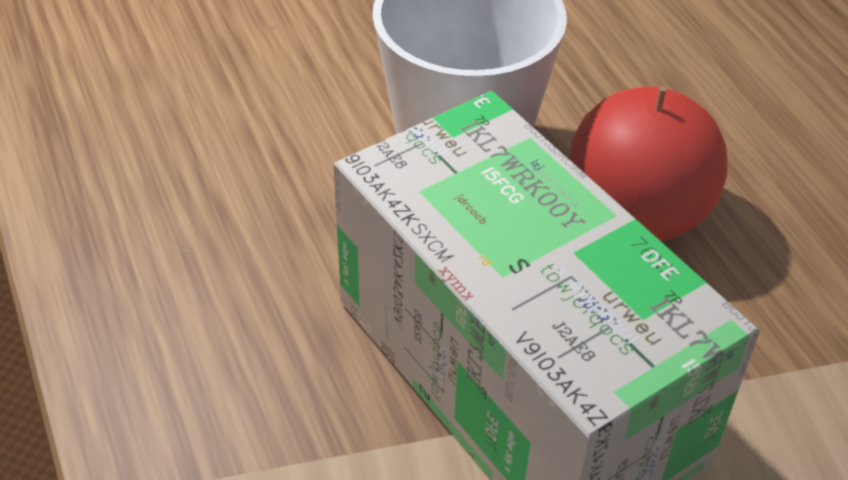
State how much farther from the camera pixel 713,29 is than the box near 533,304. 215 mm
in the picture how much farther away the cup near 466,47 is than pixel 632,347 155 mm
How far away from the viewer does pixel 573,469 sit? 346 mm
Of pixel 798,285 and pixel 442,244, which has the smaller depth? pixel 442,244
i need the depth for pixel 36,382 431 mm
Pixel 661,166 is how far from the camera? 440 mm
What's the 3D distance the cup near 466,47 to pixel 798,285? 166 mm
